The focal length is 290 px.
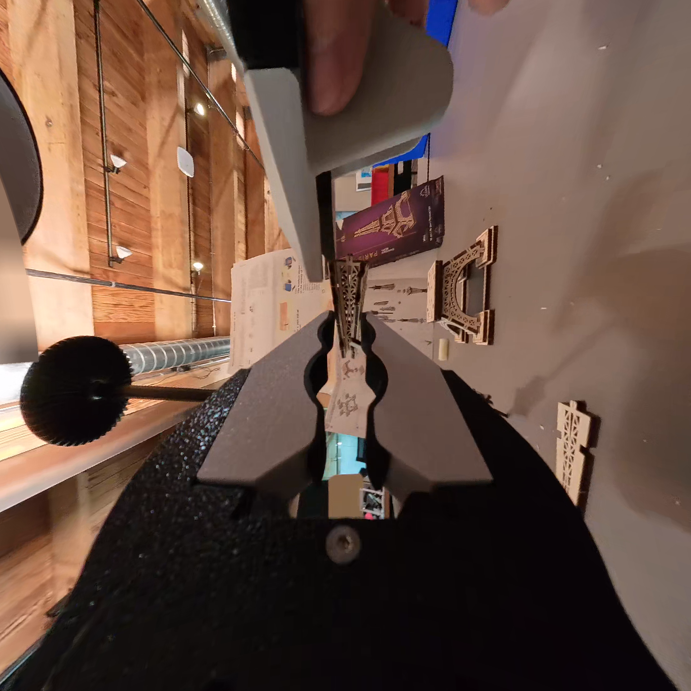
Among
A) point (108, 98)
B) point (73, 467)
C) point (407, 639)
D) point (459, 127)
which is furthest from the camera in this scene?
point (108, 98)

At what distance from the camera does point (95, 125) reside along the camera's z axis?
270.0 centimetres

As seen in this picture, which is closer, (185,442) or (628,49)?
(185,442)

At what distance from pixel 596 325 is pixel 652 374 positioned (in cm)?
2.8

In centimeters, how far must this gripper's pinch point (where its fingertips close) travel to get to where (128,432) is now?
235.2

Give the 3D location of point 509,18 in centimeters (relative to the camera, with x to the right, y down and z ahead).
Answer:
(10.8, -21.4, 19.0)

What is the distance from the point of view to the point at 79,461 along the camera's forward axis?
1.575m

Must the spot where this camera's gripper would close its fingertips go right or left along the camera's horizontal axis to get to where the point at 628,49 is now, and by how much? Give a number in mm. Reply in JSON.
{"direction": "right", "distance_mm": 94}

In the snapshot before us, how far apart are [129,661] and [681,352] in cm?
13.1

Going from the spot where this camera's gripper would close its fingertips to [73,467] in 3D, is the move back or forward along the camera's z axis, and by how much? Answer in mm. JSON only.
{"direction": "forward", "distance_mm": 1386}

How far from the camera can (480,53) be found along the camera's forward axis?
248 millimetres

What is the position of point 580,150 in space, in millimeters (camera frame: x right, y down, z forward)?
(96, -80, 119)

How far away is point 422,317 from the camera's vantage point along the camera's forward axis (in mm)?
430

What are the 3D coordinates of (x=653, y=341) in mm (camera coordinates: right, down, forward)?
(90, -1, 85)

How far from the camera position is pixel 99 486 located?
279.4 cm

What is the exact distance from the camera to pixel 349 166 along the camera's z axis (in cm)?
14.0

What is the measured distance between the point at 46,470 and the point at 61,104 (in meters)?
2.489

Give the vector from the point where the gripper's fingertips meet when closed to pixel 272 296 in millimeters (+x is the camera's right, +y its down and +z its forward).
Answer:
(-159, -94, 482)

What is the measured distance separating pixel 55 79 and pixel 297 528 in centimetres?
345.9

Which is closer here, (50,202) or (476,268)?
(476,268)

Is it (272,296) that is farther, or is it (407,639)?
(272,296)

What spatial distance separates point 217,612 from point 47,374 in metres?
1.332

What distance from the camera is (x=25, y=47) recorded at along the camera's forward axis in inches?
80.72

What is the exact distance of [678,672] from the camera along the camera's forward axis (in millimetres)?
76

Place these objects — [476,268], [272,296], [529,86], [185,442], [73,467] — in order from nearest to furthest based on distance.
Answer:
1. [185,442]
2. [529,86]
3. [476,268]
4. [272,296]
5. [73,467]

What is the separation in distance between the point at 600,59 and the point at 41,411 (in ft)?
4.578

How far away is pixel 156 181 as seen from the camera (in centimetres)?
332.8
